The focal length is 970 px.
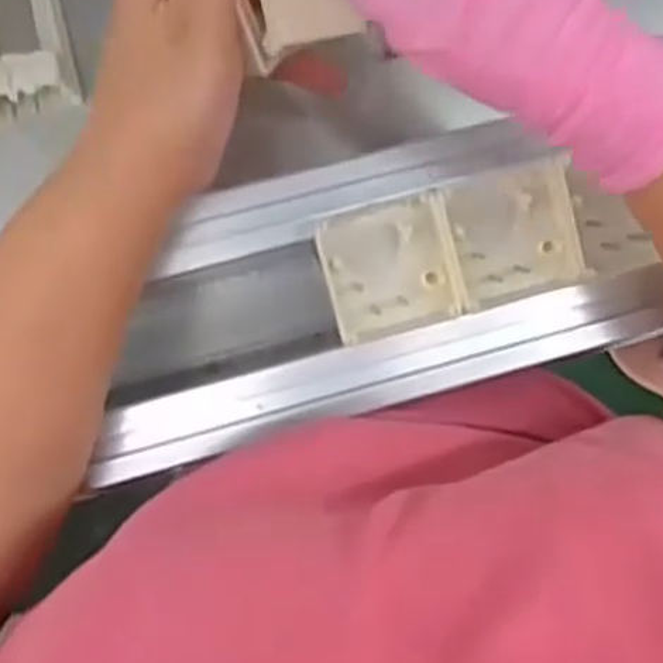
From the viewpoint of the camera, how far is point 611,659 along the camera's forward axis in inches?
8.97

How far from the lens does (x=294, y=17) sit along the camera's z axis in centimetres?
33.6

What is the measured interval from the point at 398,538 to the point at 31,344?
0.134 m

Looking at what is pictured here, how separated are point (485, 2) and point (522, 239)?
138 millimetres

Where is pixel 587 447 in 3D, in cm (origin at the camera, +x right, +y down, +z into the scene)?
(8.3, 3.7, 31.2)

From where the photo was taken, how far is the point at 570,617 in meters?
0.239

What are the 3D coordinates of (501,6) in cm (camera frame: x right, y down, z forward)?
(5.1, -9.7, 28.1)

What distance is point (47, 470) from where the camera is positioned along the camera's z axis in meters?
0.336

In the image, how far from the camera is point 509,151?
0.401 metres

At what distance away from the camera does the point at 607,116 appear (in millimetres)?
298

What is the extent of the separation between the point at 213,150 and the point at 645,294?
190 mm

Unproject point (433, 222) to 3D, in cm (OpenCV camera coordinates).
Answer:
(4.1, -4.4, 38.4)

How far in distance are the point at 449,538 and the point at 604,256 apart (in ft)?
0.570

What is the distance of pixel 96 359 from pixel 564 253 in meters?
0.190

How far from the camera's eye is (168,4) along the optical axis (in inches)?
12.14

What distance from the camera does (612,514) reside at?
26.4cm

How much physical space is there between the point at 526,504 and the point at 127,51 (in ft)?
0.615

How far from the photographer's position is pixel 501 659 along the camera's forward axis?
234 millimetres
